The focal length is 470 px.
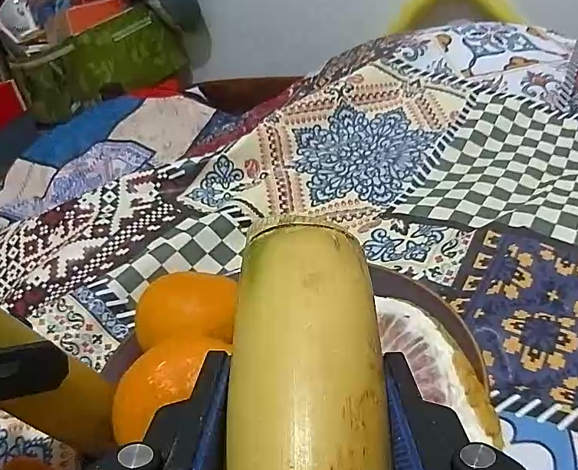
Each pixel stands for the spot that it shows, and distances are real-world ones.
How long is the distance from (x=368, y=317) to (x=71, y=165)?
92.0cm

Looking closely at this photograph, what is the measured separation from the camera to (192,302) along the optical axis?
218mm

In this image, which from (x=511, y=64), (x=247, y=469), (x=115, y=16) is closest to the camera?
(x=247, y=469)

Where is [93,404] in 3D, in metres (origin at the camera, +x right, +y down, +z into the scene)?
(-0.084, 0.071, 0.181)

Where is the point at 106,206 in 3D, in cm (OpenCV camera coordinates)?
(-15.5, -2.4, 38.2)

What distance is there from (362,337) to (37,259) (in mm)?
345

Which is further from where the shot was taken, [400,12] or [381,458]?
[400,12]

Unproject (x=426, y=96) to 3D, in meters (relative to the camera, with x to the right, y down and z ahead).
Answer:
(0.131, -0.134, 0.431)

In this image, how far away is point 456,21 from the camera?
3.897ft

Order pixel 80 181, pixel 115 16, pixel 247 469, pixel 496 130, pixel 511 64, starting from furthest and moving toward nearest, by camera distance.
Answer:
1. pixel 115 16
2. pixel 80 181
3. pixel 511 64
4. pixel 496 130
5. pixel 247 469

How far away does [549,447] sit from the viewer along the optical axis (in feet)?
0.53

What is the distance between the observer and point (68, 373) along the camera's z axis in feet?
0.57

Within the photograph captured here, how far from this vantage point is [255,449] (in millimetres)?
86

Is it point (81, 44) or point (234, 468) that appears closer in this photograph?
point (234, 468)

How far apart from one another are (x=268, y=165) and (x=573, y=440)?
1.035ft

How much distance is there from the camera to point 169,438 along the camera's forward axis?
8.3cm

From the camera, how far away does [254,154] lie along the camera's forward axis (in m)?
0.41

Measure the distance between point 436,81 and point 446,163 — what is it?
0.12m

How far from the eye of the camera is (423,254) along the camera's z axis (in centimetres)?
27.8

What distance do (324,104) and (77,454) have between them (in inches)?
13.96

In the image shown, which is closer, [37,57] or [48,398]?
[48,398]

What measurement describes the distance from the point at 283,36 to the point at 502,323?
1.46 m

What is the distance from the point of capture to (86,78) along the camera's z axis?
4.542ft
